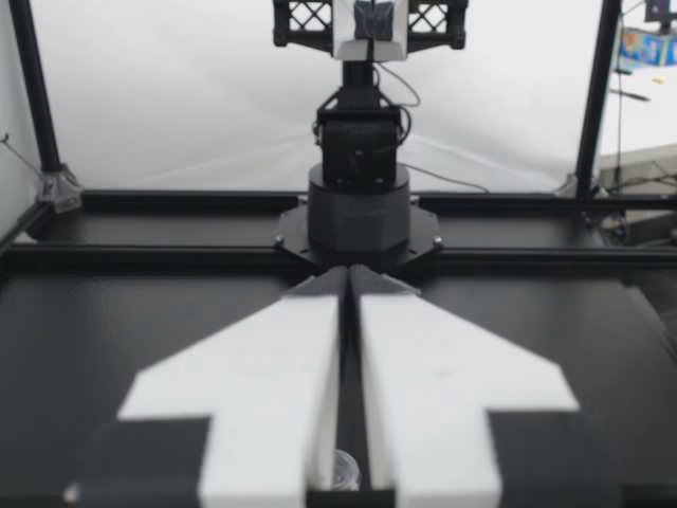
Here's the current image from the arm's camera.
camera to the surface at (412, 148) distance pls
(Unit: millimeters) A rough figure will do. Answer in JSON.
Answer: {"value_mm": 987}
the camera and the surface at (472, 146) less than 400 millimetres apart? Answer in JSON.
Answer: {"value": false}
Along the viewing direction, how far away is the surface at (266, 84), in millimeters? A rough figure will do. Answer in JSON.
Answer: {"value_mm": 971}
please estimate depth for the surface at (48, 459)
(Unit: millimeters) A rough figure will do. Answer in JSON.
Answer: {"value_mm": 511}
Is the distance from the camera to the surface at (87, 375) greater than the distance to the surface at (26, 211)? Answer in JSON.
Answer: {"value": false}
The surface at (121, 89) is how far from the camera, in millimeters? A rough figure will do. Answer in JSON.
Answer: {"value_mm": 947}
